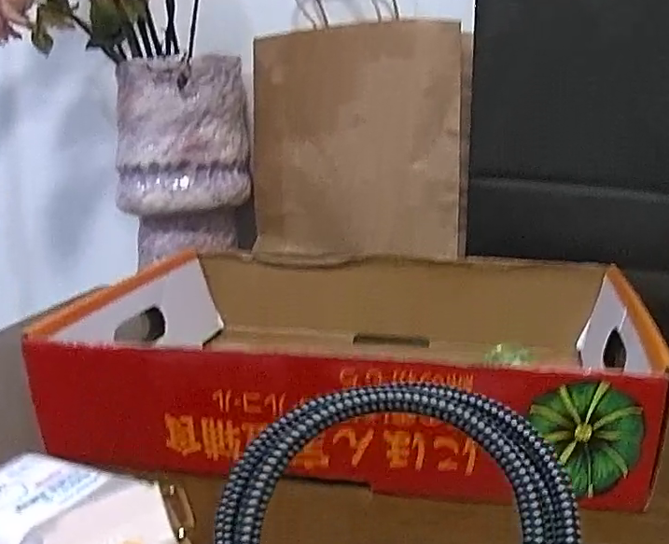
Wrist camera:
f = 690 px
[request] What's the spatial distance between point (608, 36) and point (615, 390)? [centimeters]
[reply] About 33.1 cm
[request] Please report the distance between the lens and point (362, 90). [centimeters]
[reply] About 61.5 cm
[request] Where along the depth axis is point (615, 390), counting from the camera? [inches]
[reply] About 10.9 in
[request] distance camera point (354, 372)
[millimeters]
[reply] About 304 mm
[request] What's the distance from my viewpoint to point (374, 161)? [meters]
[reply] About 0.614 m
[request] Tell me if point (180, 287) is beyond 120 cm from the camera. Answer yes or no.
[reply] No
